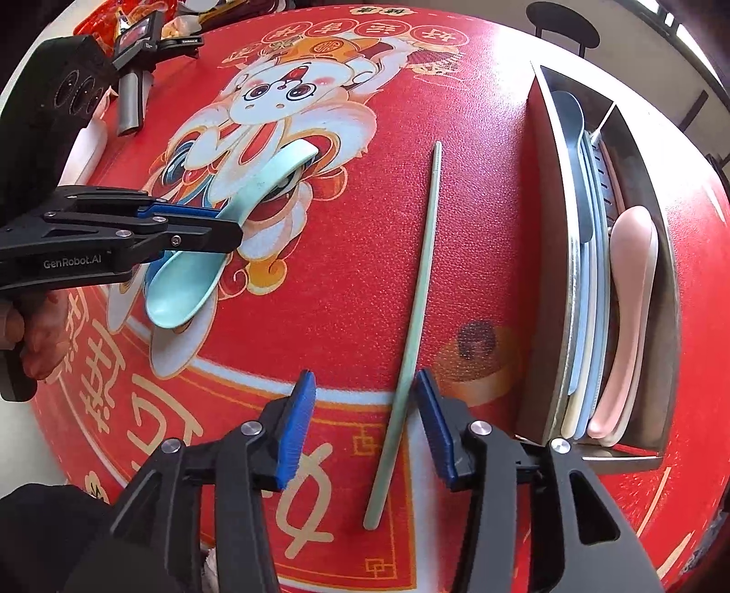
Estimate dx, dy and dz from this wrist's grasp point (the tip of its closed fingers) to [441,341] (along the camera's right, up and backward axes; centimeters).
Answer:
(3.7, 1.8, -0.3)

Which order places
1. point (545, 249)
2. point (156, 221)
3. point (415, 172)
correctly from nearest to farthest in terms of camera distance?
point (156, 221), point (545, 249), point (415, 172)

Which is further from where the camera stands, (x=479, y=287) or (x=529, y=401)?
(x=479, y=287)

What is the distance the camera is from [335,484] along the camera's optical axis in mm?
120

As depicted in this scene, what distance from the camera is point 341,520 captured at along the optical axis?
114 millimetres

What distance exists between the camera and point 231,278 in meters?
0.15

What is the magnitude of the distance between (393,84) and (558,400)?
0.820 ft

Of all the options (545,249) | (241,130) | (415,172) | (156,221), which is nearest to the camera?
(156,221)

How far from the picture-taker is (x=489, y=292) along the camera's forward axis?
135 millimetres

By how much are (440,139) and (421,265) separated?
97 mm

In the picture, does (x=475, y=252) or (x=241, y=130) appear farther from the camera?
(x=241, y=130)

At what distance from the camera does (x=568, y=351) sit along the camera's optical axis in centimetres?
8.5

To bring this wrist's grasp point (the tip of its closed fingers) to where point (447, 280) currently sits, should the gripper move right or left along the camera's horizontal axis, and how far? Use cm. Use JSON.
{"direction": "right", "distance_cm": 4.2}

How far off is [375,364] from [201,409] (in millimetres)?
105

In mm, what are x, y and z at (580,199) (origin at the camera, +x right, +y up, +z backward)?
(127, 61, -120)

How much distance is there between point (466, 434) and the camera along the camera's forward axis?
77mm

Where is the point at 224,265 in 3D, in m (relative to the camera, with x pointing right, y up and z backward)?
(-0.082, 0.023, -0.151)

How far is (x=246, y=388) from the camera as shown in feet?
0.45

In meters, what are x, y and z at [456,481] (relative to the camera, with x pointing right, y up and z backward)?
(0.027, -0.051, -0.065)

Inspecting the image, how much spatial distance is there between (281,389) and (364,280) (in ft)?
0.23

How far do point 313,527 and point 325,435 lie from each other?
0.187 ft

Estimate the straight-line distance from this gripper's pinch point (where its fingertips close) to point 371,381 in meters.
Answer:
0.004

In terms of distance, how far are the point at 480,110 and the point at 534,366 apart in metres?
0.19

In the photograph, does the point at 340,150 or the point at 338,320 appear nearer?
the point at 338,320

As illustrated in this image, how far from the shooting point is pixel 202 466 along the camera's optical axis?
61 millimetres

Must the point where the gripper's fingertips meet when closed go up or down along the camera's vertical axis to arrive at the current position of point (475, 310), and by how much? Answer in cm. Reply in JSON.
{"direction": "up", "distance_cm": 3.3}

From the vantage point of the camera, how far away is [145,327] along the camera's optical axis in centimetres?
15.3
